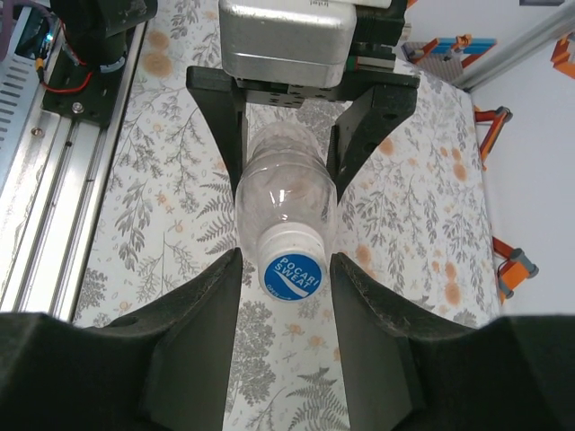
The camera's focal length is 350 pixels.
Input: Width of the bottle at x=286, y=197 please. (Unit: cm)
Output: About 5 cm.
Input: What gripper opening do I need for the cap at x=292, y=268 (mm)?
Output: About 28 mm.
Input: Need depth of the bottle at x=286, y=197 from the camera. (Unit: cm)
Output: About 17 cm.
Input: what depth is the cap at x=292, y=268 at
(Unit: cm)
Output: About 15 cm.
